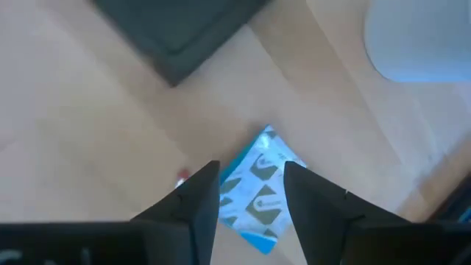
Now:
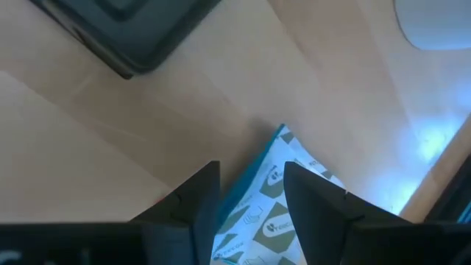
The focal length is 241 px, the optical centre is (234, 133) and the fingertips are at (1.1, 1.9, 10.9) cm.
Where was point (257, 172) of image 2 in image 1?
[245, 153]
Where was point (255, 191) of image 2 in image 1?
[246, 169]
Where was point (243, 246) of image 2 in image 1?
[237, 213]
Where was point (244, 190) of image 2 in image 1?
[236, 165]
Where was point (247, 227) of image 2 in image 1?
[240, 197]
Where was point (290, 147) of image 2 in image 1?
[273, 141]
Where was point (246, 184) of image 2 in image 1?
[238, 161]
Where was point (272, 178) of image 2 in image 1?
[260, 163]
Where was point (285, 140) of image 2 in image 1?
[270, 136]
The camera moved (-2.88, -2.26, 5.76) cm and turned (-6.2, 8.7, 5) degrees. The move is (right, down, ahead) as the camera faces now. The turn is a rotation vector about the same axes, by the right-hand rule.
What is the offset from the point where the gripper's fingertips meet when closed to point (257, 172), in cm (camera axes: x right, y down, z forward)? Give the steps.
Match in image 1: (245, 153)
Lens distortion: small
Without the rotation = (245, 153) rotated by (6.2, -8.7, -5) degrees = (209, 127)
Parallax in x = 209 - 257 = -48 px
Pixels from centre = 209 - 234 = -25 px
Depth = (focal length · move right - pixels from centre · move ahead) / parallax = (241 · (-2.88) - (-25) · 5.76) / (-48) = (-694.08 - (-144)) / (-48) = -550.08 / (-48) = 11.5 cm
Right of the camera = (x - centre x) · depth / focal length = (257 - 234) · 11.5 / 241 = 1.1 cm
Down from the camera = (y - centre y) · depth / focal length = (172 - 133) · 11.5 / 241 = 1.9 cm
Offset = (right, down, depth) - fingertips = (1.1, 1.9, 11.5) - (1.1, 1.9, 10.9) = (0.0, 0.0, 0.6) cm
Would closing now pinch that exact spot? maybe
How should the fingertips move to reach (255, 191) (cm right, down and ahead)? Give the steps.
Match in image 1: (246, 169)
Lens distortion: small
Without the rotation = (246, 169) rotated by (6.2, -8.7, -5) degrees = (211, 143)
Parallax in y = 143 - 191 = -48 px
Pixels from centre = 143 - 133 = 10 px
Depth = (focal length · move down - pixels from centre · move ahead) / parallax = (241 · (-2.26) - 10 · 5.76) / (-48) = (-544.66 - 57.6) / (-48) = -602.26 / (-48) = 12.5 cm
Right of the camera = (x - centre x) · depth / focal length = (255 - 234) · 12.5 / 241 = 1.1 cm
Down from the camera = (y - centre y) · depth / focal length = (191 - 133) · 12.5 / 241 = 3.0 cm
Offset = (right, down, depth) - fingertips = (1.1, 3.0, 12.5) - (1.1, 1.9, 10.9) = (0.0, 1.1, 1.6) cm
Would closing now pinch that exact spot? maybe
